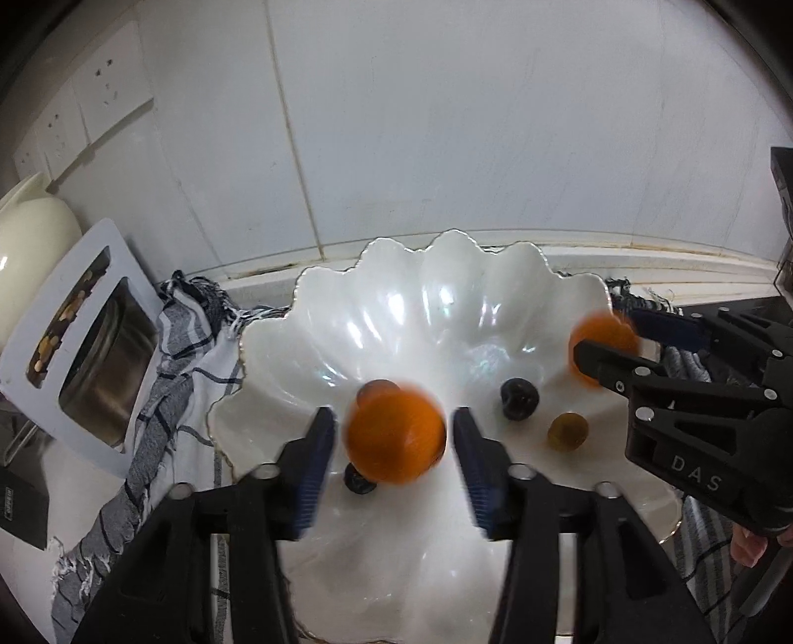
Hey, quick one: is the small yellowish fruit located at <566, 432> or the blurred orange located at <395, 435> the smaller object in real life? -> The small yellowish fruit.
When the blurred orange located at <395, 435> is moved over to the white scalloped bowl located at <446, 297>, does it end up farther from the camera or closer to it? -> Farther.
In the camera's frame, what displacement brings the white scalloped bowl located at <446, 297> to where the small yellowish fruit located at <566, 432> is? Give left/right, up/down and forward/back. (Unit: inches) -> Right: 2.7 inches / down: 3.7 inches / back: 3.2 inches.
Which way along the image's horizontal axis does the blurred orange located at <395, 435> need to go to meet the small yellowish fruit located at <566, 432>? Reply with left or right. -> Right.
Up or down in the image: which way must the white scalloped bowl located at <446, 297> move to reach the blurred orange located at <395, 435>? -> Down.
